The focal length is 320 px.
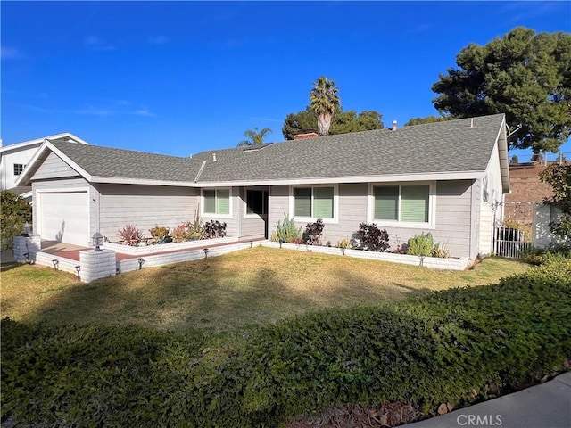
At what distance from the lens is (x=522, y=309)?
3561 mm

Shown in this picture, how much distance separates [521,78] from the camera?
82.5 ft

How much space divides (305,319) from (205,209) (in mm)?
13338

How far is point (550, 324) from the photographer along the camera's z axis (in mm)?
3354

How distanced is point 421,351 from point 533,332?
1.33 meters

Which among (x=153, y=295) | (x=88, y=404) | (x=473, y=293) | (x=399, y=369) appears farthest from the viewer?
(x=153, y=295)

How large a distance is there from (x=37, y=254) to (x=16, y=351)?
9.74 metres

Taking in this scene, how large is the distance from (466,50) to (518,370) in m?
33.3

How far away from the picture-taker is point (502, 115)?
1220 centimetres

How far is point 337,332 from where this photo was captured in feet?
9.93

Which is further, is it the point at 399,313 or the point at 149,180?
the point at 149,180

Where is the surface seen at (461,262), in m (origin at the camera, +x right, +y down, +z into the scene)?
(5.18, 1.43, 9.50)

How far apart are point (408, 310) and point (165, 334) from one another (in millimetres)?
2525

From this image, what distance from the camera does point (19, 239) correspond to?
424 inches

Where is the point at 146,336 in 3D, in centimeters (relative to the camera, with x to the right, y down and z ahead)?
(-129, 114, 302)

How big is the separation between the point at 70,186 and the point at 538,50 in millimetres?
33611

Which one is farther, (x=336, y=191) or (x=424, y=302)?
(x=336, y=191)

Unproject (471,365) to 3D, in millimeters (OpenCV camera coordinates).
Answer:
(1682, 1367, 2922)

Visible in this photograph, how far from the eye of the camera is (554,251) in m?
9.95

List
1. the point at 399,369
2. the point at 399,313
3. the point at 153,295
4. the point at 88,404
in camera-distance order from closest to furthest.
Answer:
the point at 88,404
the point at 399,369
the point at 399,313
the point at 153,295

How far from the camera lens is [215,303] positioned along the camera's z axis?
6.50 m

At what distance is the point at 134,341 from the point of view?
288cm

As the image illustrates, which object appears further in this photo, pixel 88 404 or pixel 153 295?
pixel 153 295
